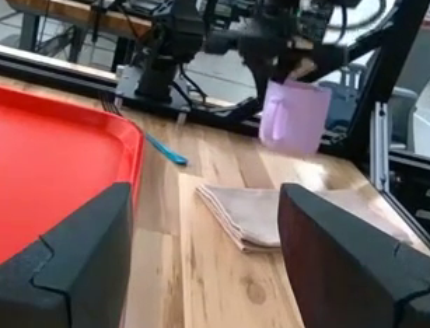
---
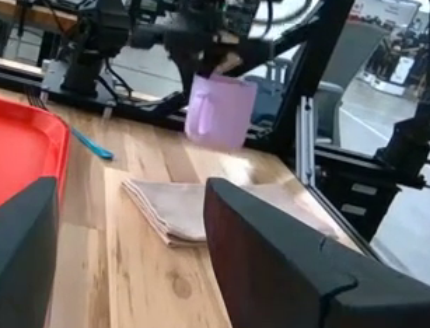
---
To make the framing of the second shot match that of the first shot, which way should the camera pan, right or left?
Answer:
Left.
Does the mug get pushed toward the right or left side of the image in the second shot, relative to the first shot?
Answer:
Left.
